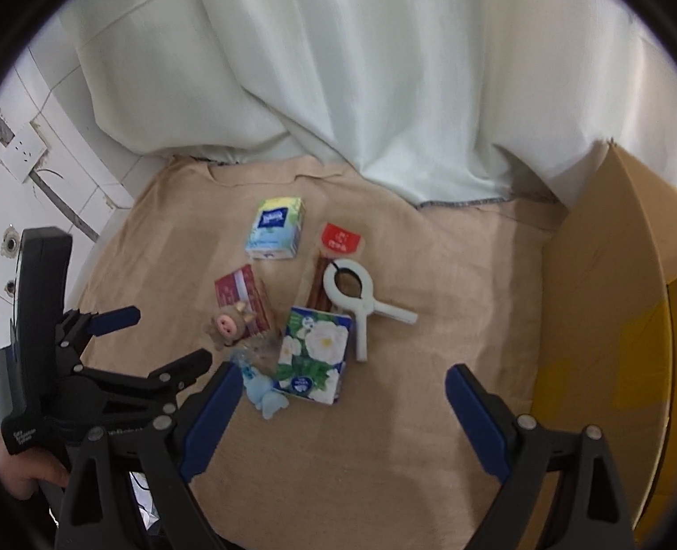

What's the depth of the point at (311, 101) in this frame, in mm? 243 mm
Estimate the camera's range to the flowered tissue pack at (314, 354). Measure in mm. 204 mm
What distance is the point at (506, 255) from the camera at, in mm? 247 mm
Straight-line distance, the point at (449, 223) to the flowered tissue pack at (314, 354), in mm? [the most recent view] 195 mm
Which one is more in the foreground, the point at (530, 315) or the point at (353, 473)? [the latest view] The point at (353, 473)
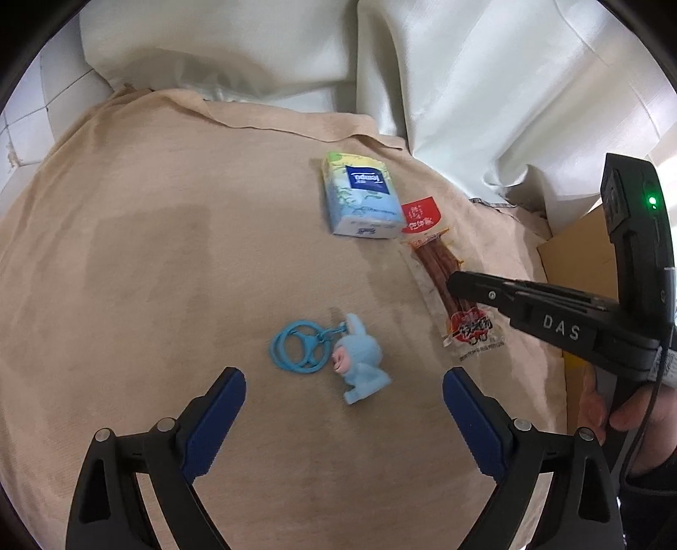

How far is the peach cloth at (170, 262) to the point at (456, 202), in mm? 265 mm
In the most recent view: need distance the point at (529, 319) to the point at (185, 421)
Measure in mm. 142 mm
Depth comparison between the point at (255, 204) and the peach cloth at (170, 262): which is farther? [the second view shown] The point at (255, 204)
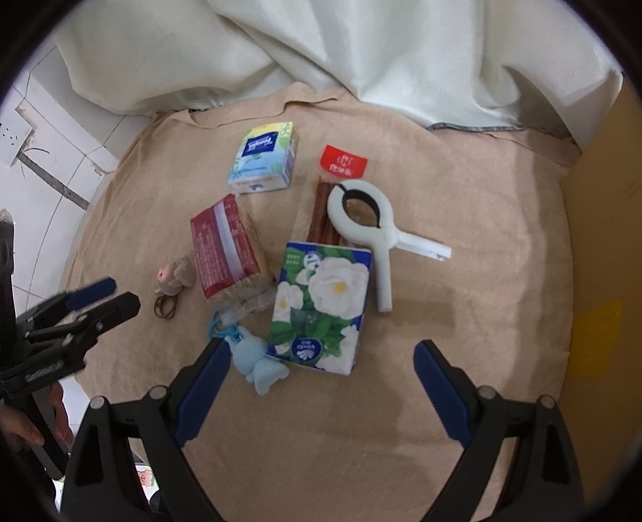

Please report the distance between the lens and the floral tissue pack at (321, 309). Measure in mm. 135 mm
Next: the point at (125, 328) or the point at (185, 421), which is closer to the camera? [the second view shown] The point at (185, 421)
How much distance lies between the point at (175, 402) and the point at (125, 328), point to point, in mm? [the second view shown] 50 mm
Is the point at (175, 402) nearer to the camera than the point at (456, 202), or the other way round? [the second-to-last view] The point at (175, 402)
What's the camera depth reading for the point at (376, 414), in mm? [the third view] 135 mm
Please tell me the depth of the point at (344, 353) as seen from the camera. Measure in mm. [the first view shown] 204 mm
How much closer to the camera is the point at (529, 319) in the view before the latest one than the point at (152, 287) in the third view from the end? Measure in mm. 204 mm
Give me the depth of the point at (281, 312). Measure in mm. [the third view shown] 140 mm
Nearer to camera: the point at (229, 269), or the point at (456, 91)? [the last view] The point at (229, 269)
